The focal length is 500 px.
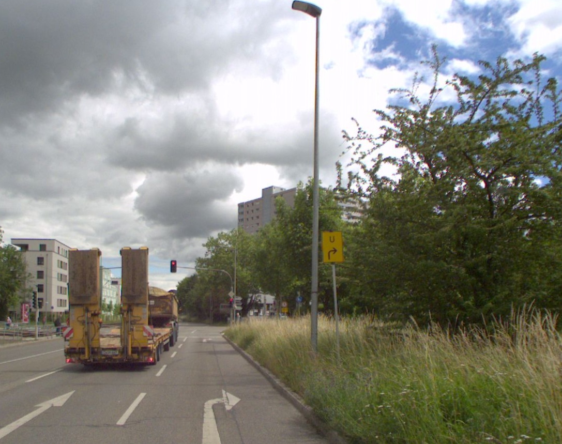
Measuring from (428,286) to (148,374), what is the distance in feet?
24.1

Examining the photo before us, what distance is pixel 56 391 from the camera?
9413 mm

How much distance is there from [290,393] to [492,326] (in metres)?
4.69

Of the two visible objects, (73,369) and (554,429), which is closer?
(554,429)

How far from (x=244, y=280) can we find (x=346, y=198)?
202ft

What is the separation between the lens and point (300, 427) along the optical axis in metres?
6.52

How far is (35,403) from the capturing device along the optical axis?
8034mm

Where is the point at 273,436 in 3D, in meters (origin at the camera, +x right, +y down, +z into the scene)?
(-0.09, 2.71, 6.16)

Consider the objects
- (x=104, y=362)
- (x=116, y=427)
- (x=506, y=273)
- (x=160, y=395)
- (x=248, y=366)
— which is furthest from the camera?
(x=248, y=366)

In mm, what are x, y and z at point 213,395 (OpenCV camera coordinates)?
(-1319, 3351, 9392)

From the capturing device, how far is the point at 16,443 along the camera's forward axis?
5.33 meters

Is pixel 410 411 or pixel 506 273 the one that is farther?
pixel 506 273

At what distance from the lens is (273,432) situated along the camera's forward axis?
20.4 ft

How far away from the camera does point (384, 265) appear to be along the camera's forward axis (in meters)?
11.4

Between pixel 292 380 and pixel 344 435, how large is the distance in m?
3.97

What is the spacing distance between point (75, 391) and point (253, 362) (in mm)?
6644

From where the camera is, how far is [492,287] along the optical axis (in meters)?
11.0

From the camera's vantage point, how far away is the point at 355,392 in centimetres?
572

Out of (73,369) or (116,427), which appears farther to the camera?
(73,369)

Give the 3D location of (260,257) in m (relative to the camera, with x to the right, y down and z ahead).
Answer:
(-1.35, 2.17, 30.60)

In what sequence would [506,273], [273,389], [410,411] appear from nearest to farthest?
[410,411] < [273,389] < [506,273]

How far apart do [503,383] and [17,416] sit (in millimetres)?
6557

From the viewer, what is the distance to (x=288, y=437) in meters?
6.06
